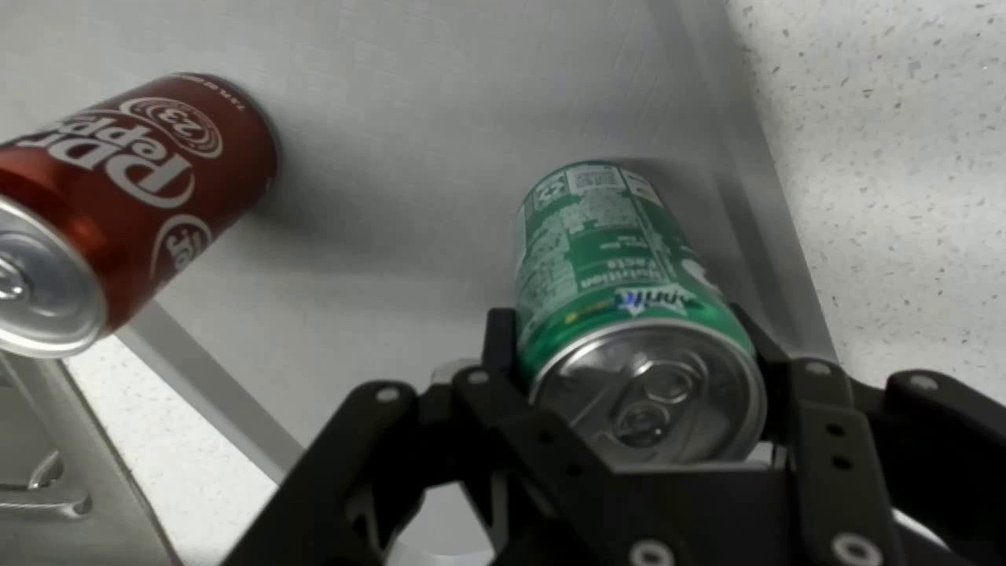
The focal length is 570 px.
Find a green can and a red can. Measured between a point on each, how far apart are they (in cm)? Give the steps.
Green can: pixel (609, 243), depth: about 14.9 cm
Red can: pixel (148, 172), depth: about 16.9 cm
Gap across the image: about 13.4 cm
Depth gap = 16.9 - 14.9 = 2.0 cm
Straight-line distance = sqrt(gap across the image^2 + depth gap^2) = sqrt(13.4^2 + 2.0^2) = 13.5 cm
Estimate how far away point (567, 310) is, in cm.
13.3
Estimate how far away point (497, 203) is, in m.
0.24
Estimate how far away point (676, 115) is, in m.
0.21
